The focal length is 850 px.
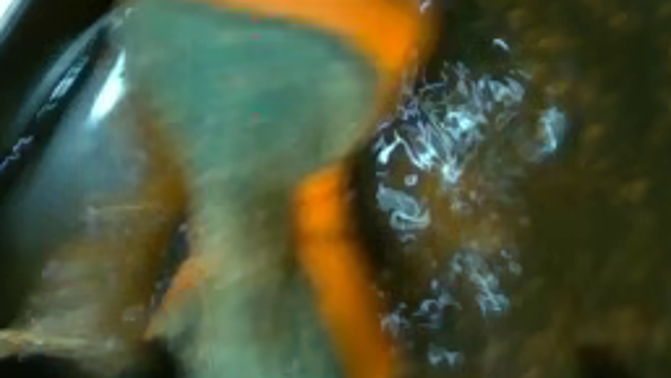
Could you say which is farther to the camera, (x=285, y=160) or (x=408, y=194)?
(x=408, y=194)

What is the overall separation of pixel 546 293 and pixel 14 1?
13.0 cm

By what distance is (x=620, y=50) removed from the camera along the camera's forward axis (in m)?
0.162

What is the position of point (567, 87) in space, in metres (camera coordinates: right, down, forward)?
(0.047, -0.020, 0.167)

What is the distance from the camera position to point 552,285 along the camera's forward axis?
18.7 cm

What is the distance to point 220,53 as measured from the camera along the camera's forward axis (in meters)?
0.145

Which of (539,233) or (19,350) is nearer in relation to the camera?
(539,233)

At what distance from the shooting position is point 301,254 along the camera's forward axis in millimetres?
166

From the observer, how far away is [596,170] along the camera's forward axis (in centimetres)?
17.4

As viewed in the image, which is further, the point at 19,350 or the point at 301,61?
the point at 19,350

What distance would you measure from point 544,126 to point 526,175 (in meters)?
0.012

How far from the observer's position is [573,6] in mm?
160

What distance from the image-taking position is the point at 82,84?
180 mm

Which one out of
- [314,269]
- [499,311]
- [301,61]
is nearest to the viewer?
[301,61]

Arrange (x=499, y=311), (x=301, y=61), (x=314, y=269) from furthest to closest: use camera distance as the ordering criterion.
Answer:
1. (x=499, y=311)
2. (x=314, y=269)
3. (x=301, y=61)

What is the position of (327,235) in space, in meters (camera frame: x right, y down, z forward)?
(-0.001, 0.009, 0.170)

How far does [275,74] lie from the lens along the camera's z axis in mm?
145

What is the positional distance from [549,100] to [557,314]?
0.051 metres

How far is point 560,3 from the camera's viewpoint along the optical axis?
6.29 inches

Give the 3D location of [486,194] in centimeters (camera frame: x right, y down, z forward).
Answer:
(3.2, 0.1, 18.0)

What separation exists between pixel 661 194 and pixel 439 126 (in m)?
0.048

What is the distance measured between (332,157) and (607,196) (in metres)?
0.063

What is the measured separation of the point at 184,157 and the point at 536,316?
88 mm
